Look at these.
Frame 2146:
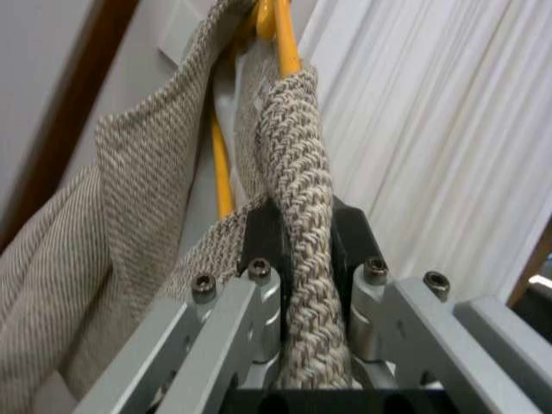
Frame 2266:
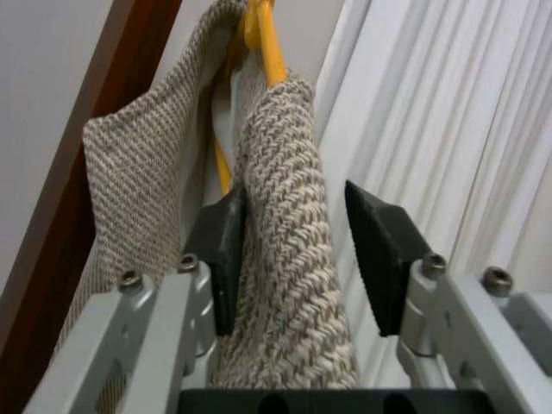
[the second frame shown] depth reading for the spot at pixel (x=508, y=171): 16.3 inches
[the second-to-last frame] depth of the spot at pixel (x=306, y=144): 4.8 inches
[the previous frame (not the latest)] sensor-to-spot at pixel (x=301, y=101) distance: 5.1 inches
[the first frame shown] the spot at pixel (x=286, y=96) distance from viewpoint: 5.1 inches
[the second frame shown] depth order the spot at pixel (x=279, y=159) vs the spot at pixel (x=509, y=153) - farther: the spot at pixel (x=509, y=153)
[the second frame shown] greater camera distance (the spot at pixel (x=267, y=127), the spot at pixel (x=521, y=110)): the spot at pixel (x=521, y=110)
